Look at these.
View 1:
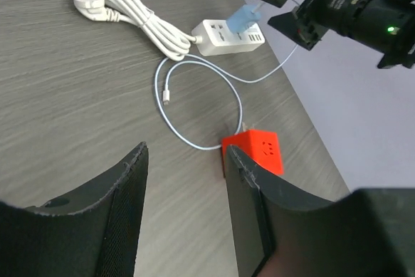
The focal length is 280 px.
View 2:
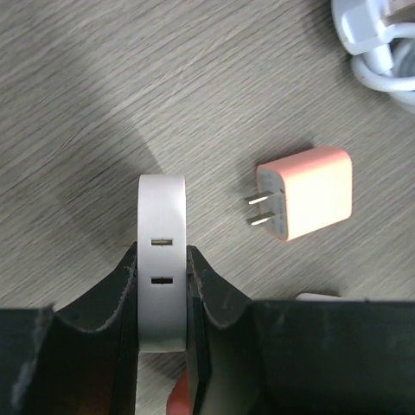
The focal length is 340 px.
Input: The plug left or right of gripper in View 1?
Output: left
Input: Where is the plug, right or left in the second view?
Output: right
